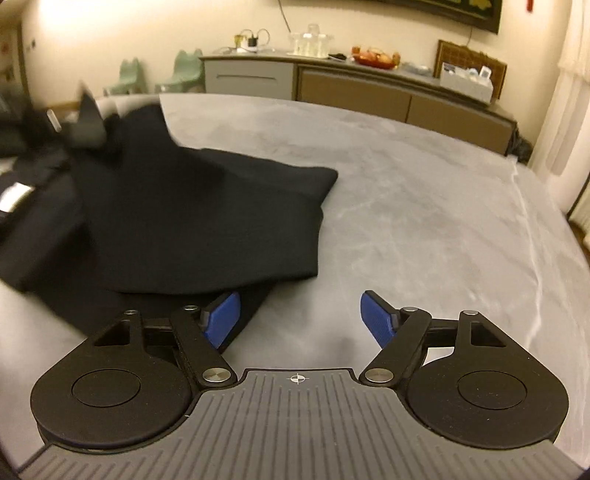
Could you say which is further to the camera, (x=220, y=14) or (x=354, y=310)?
(x=220, y=14)

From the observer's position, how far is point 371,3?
3.888 ft

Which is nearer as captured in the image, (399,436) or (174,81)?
(399,436)

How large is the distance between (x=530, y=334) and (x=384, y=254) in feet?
0.509

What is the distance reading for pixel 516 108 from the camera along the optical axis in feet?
4.181

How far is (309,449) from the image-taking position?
4.1 cm

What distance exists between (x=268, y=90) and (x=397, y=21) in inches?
36.10

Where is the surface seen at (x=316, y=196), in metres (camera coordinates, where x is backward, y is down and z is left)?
(-0.264, -0.039, -0.013)

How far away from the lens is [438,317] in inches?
7.05

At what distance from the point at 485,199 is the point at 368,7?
1617 mm

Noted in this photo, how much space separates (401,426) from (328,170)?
0.908 feet

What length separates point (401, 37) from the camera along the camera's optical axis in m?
1.280

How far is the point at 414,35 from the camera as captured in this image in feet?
4.076

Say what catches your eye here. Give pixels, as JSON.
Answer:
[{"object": "black garment", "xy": [176, 221]}]

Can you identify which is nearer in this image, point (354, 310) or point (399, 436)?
point (399, 436)

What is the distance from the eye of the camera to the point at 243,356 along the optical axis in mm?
152

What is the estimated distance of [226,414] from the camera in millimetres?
48

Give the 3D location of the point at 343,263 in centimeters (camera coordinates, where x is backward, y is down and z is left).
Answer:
(-21.2, 2.1, -3.1)
